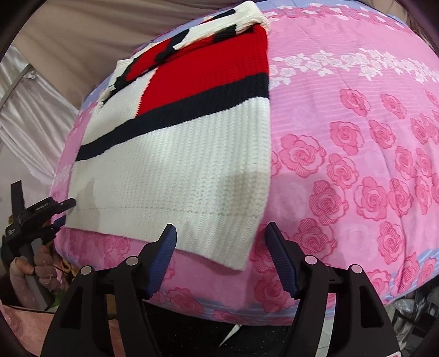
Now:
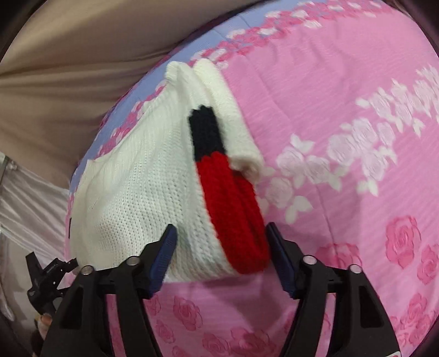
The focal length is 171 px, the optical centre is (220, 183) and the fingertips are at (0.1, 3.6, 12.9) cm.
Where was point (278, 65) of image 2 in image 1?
[314, 26]
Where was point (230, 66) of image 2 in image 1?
[280, 20]
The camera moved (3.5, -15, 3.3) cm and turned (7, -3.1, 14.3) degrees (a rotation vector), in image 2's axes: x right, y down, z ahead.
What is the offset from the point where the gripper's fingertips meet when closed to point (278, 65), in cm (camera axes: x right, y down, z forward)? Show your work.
Same point in image 1: (314, 26)
Lens distortion: too large to triangulate
Depth by eye ≈ 15.9 cm
Right of the camera ≈ 7.0 cm
Down from the camera ≈ -14.2 cm
Offset = (right, down, depth) - fingertips = (7.0, -14.2, 15.9) - (0.1, 3.6, 12.9) = (6.9, -17.8, 3.0) cm
Between the fingers? no
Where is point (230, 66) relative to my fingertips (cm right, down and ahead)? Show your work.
Same point in image 1: (280, 20)
Lens distortion: too large to triangulate
Depth by eye ≈ 20.6 cm
Right of the camera ≈ 1.5 cm
Down from the camera ≈ -17.2 cm
Offset = (right, down, depth) - fingertips = (1.5, -17.2, 20.6) - (0.1, 3.6, 12.9) = (1.4, -20.8, 7.7) cm
Between the fingers? no
